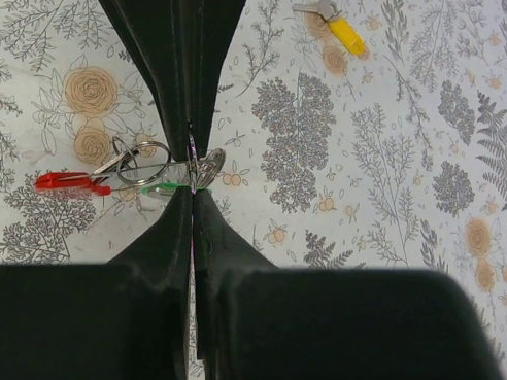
Along the approach axis only, how far from the fingertips to the yellow-capped metal key? Report lengths in mm. A rough figure will do.
Approximately 279 mm.

How far should the hand move laterally to line up with the yellow-capped metal key? Report lengths in mm. A rough figure will do.
Estimate: 129 mm to the right.

